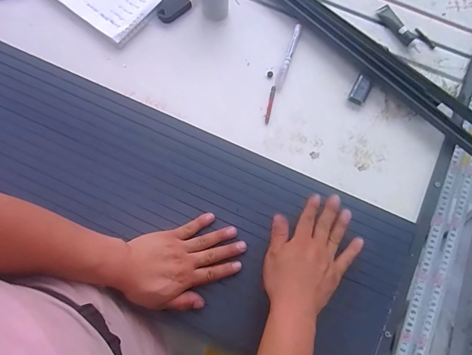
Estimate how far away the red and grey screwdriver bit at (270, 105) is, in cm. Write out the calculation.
Endpoints: (274, 85), (265, 124)
True span ≈ 6.7 cm
Span in the image = sqrt((274 - 265)^2 + (124 - 85)^2) = 40 px
Focal length ≈ 340 px
Depth = focal length * true span / span in the image = 340 * 6.7 / 40 = 57.0 cm
